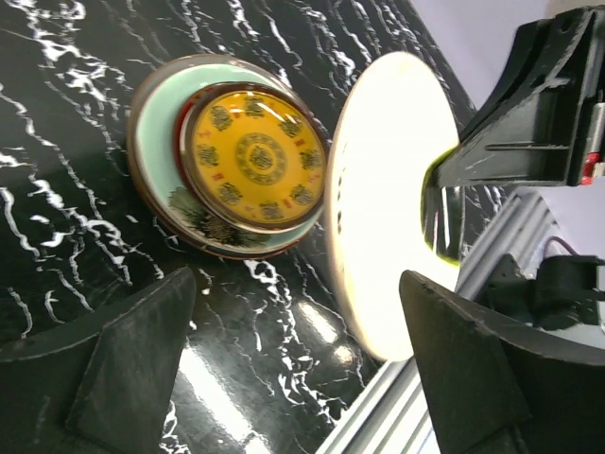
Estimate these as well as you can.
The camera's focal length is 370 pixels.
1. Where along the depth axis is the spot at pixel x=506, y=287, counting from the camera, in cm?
54.1 centimeters
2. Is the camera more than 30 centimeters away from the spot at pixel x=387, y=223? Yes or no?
no
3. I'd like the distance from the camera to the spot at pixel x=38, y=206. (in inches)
11.8 inches
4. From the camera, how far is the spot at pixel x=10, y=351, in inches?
2.7 inches
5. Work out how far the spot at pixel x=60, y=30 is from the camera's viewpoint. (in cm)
34.6 centimeters
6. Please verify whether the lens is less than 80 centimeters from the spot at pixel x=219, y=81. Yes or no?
yes
